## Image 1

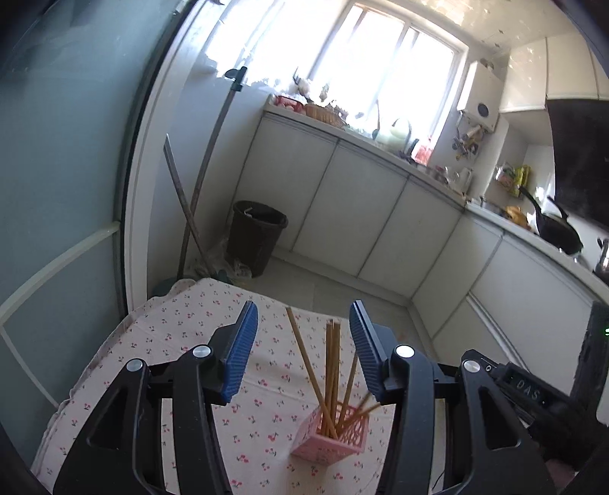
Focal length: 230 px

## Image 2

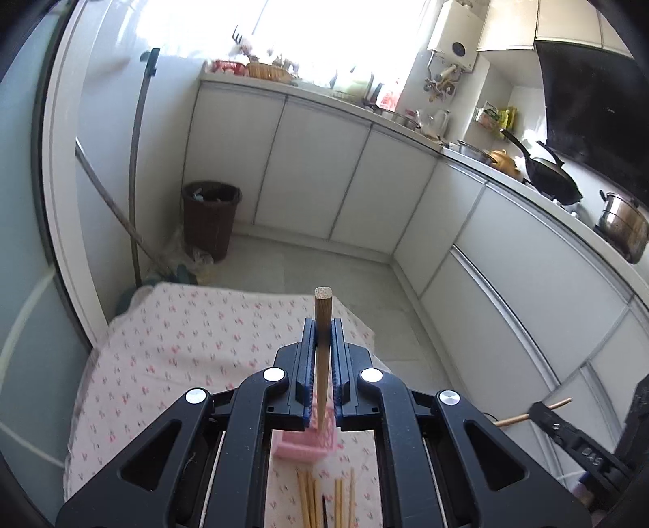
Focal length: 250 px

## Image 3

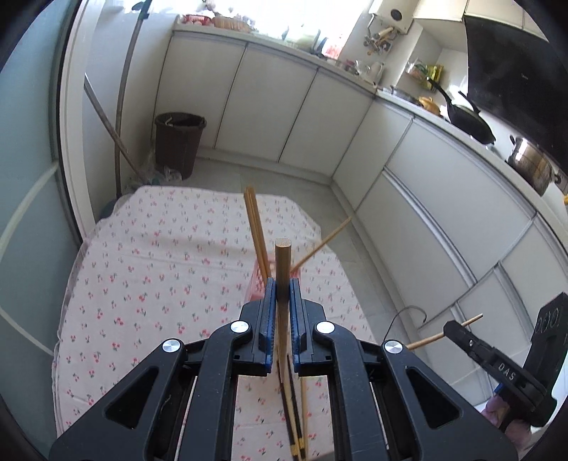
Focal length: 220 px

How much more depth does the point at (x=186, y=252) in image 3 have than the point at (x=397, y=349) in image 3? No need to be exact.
35 cm
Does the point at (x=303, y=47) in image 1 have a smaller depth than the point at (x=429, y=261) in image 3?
no
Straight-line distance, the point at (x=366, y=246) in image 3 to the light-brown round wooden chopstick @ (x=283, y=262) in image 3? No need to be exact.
111 cm
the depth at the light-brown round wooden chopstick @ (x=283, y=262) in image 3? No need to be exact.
11 cm
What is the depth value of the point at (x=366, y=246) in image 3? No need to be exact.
112 cm
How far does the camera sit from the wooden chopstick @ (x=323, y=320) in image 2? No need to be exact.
11 cm
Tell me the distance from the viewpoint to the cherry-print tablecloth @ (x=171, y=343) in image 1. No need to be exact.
35 cm
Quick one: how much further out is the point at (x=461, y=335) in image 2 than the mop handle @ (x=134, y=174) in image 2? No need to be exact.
39 cm
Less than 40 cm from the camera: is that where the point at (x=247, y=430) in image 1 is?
yes
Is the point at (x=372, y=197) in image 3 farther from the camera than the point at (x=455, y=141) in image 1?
no
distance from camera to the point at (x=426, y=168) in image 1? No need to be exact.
121 cm
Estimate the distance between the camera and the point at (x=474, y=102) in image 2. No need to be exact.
114 cm
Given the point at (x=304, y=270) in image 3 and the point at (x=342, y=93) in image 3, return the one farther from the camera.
the point at (x=342, y=93) in image 3
